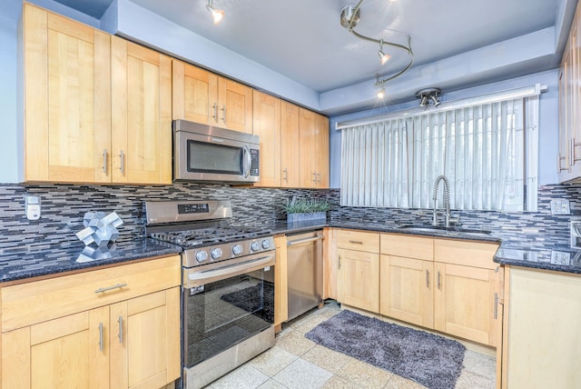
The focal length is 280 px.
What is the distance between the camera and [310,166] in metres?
3.42

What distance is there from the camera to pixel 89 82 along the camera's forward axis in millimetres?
1726

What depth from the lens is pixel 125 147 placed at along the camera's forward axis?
1878 millimetres

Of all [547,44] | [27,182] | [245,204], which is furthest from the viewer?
[245,204]

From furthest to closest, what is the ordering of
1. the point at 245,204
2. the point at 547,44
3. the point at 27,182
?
1. the point at 245,204
2. the point at 547,44
3. the point at 27,182

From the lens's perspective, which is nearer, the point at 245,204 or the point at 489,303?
the point at 489,303

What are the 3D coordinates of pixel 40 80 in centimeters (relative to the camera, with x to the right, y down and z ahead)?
(-136, -62, 155)

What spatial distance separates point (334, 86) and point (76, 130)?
2505 mm

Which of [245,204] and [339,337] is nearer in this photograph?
[339,337]

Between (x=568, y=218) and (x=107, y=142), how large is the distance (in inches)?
135

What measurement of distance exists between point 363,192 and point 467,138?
3.94 feet

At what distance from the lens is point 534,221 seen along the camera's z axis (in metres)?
2.41

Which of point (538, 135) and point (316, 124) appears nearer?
point (538, 135)

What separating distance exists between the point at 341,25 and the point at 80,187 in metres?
2.13

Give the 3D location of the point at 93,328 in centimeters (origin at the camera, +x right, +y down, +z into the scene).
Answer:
(-100, 68, 145)

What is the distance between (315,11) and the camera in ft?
6.25

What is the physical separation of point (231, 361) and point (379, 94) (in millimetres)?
2478

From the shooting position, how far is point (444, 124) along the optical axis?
287cm

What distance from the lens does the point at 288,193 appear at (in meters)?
3.54

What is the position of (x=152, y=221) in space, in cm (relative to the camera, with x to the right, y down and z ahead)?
(-105, 21, 218)

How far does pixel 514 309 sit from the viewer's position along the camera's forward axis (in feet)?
4.47

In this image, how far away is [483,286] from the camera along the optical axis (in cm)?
220

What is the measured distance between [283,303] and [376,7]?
237 centimetres
